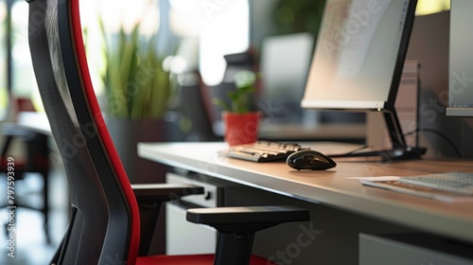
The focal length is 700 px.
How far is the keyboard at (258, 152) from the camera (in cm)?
192.4
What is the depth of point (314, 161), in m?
1.591
